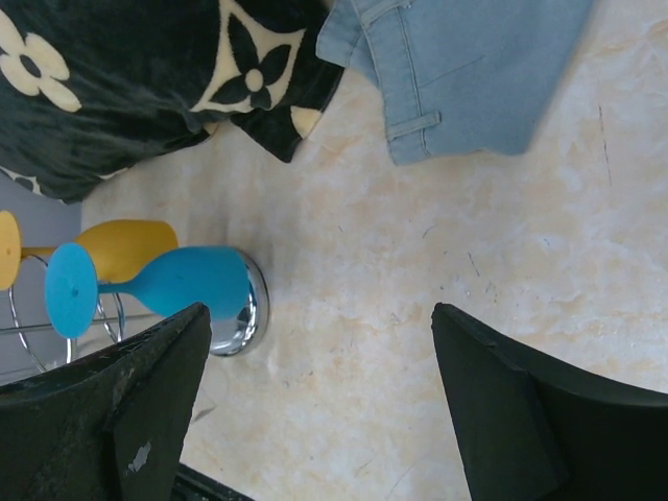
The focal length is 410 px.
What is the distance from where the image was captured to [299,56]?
44.1 cm

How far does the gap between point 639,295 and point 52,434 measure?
385 millimetres

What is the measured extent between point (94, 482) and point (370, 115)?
1.410ft

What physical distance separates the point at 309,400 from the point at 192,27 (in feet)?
1.357

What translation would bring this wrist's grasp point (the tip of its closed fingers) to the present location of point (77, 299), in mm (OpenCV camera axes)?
(-196, 15, 167)

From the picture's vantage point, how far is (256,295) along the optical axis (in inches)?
20.21

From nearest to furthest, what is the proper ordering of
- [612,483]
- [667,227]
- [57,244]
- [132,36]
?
[612,483] < [667,227] < [132,36] < [57,244]

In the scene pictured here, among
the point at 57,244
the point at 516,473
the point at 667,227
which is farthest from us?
the point at 57,244

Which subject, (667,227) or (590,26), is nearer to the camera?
(667,227)

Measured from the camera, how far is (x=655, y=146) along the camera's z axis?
316 mm

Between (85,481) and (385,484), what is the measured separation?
430 millimetres

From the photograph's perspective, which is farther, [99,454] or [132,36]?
[132,36]

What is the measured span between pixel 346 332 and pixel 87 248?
0.294m

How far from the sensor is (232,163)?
0.560 metres

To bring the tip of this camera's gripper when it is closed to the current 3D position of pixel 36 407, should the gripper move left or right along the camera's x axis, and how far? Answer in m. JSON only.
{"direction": "left", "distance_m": 0.040}

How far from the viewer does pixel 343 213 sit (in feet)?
1.527

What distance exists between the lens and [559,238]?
0.351 meters

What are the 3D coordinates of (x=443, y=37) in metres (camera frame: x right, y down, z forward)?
(0.102, -0.203, 0.380)

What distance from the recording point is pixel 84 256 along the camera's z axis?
1.009ft

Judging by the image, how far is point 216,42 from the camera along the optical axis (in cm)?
38.5

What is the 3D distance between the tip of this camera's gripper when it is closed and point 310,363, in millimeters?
358

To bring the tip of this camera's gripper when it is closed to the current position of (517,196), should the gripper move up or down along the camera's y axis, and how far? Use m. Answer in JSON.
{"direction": "up", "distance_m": 0.072}

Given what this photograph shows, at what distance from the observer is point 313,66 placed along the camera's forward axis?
1.504 ft

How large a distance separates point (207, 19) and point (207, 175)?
0.247m

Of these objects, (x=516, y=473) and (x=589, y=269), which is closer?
(x=516, y=473)

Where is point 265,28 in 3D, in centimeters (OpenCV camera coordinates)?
(-6.8, -22.4, 40.4)

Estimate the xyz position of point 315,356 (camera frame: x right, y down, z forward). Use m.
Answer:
(-0.021, 0.121, 0.485)
